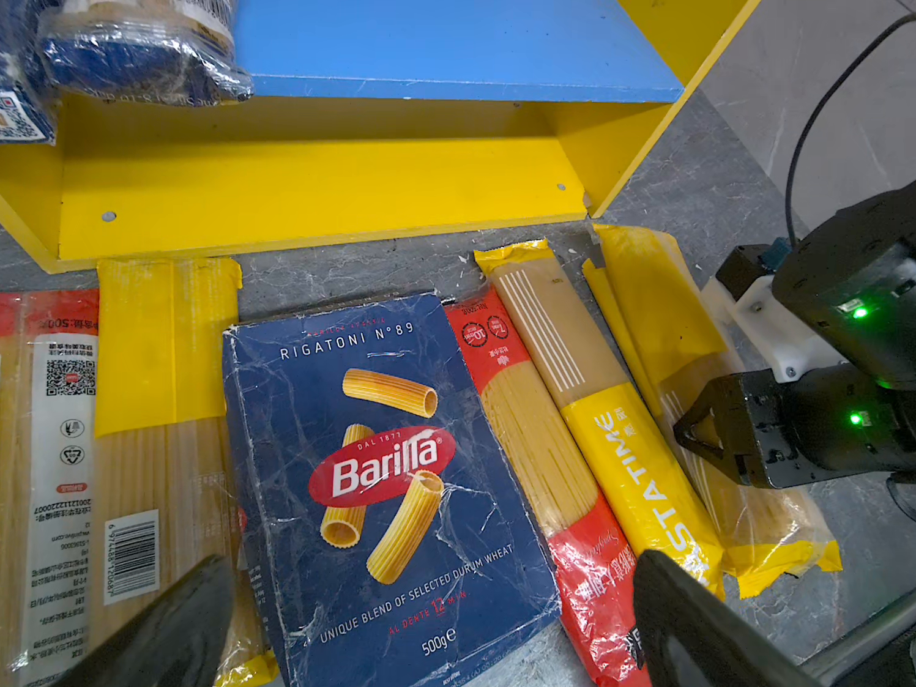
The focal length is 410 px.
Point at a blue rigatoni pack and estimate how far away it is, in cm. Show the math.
Location: (382, 484)
Opposite edges: (245, 547), (505, 459)
Size in pixels = sqrt((505 - 245)^2 + (547 - 459)^2) = 274 px
True size: about 14.6 cm
Depth = focal length * true size / size in pixels = 410 * 14.6 / 274 = 21.8 cm
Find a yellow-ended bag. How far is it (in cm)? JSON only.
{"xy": [166, 355], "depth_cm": 26.5}
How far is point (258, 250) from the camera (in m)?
0.344
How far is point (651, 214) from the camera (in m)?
0.492
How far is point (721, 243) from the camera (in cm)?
49.7
